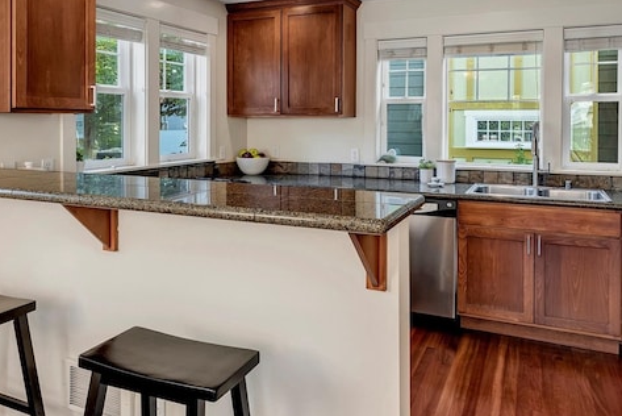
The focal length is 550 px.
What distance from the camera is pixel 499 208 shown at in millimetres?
3403

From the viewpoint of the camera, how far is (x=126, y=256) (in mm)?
1968

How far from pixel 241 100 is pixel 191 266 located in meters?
2.86

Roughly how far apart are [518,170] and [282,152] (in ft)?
6.38

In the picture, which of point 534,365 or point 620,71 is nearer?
point 534,365

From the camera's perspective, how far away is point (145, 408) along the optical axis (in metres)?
1.61

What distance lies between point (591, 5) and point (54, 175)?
3423 millimetres

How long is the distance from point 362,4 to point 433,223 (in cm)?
187

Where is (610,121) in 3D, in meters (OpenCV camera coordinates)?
(2.07, -0.59, 3.75)

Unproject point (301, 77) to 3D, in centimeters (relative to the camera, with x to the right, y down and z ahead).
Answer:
(-7, -102, 427)

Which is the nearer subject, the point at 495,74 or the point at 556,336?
the point at 556,336

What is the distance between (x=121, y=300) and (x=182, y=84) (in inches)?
98.5

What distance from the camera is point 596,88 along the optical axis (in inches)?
148

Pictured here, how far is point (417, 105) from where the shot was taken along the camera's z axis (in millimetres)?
4288

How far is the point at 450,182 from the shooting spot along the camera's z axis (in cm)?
400

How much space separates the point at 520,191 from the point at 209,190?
273cm

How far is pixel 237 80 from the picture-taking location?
449 centimetres

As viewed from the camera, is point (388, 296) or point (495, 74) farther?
point (495, 74)

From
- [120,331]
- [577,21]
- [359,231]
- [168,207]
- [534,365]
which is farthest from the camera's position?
[577,21]

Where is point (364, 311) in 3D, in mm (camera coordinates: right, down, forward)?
(156, 298, 1585)

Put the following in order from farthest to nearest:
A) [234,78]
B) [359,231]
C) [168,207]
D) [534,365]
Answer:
1. [234,78]
2. [534,365]
3. [168,207]
4. [359,231]

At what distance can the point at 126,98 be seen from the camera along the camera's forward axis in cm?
364

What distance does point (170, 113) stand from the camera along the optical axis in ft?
13.2
